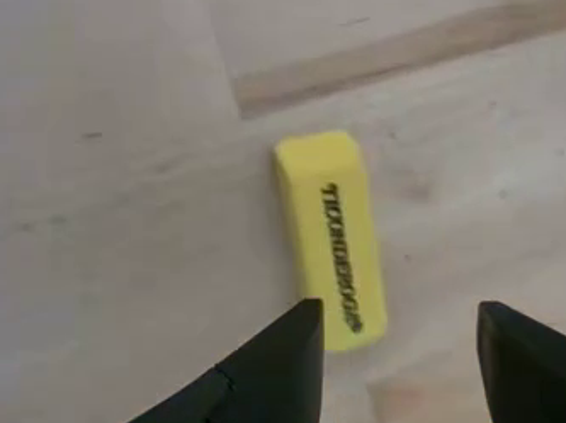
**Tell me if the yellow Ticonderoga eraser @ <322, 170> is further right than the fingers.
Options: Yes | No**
No

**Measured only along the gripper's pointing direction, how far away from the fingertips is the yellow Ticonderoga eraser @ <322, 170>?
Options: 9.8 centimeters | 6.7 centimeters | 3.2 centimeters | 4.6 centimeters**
4.6 centimeters

